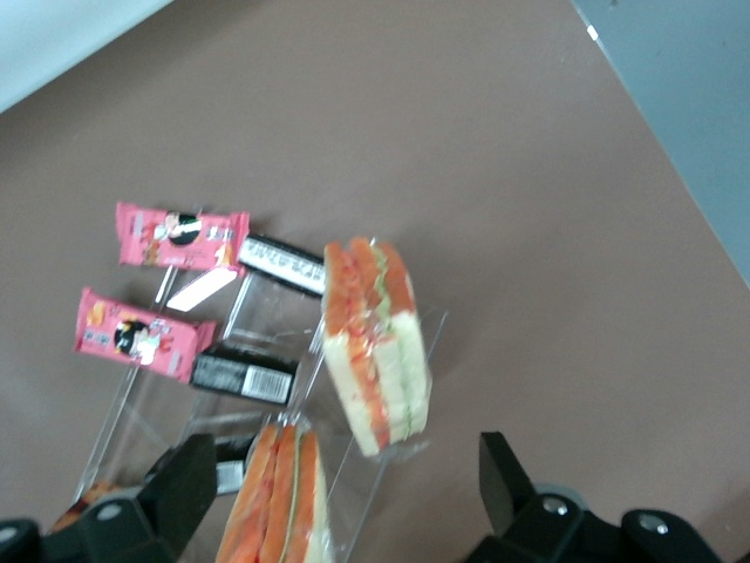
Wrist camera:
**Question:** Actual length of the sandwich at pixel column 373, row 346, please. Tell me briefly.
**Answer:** Around 14.4 centimetres, longest side.

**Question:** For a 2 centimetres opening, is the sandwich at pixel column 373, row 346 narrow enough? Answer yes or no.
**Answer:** No

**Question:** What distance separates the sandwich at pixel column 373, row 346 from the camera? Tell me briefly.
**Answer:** 22.6 centimetres.

